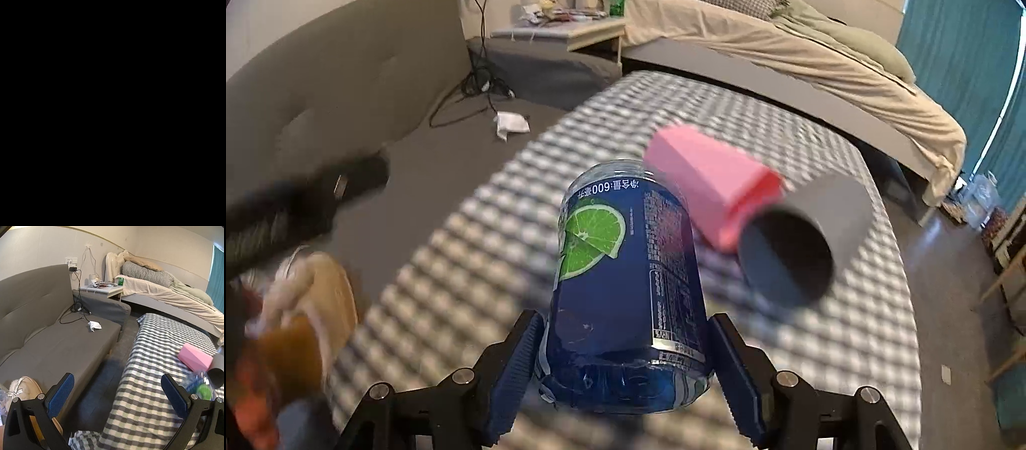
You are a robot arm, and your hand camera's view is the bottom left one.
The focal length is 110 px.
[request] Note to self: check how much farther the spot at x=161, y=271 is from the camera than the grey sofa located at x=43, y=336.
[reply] Depth difference is 28.7in.
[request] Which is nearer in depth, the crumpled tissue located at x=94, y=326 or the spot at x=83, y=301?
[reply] Pretty sure it's the crumpled tissue located at x=94, y=326.
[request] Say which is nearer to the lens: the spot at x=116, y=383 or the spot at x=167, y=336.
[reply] Should be the spot at x=167, y=336.
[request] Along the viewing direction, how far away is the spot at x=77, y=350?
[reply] The camera is 20.9in from the spot at x=77, y=350.
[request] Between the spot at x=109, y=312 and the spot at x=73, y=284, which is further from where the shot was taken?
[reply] The farther one is the spot at x=73, y=284.
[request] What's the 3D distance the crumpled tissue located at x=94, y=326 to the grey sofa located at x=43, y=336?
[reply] Around 13.7in, point to point.
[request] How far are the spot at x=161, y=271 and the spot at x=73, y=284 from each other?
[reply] Around 52.4in.
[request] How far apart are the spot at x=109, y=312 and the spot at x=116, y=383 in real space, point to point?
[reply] The distance is about 20.9in.
